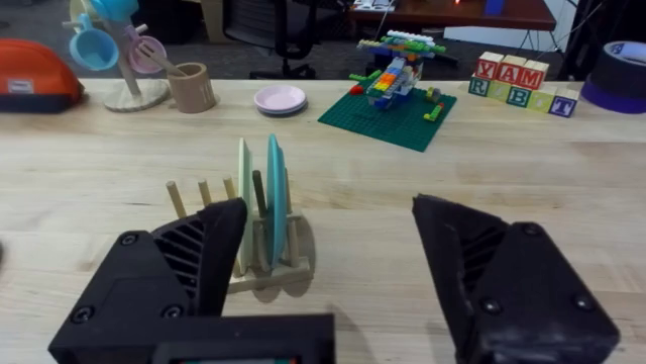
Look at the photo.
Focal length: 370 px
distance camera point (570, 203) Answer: ~40.0 cm
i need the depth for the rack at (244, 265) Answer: ~29.7 cm
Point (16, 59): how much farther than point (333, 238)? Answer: ~17.2 cm
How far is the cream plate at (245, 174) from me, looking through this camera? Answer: ~27.8 cm
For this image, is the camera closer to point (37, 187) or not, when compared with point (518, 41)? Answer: Yes
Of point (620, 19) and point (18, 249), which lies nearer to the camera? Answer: Point (18, 249)
